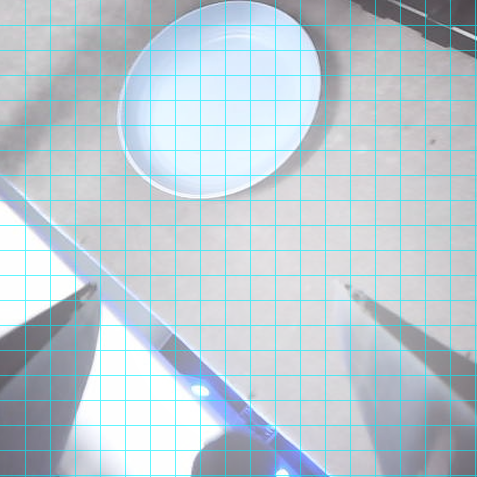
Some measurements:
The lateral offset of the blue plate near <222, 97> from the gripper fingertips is 0.4cm left.
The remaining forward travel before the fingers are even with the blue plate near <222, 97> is 39.3cm.
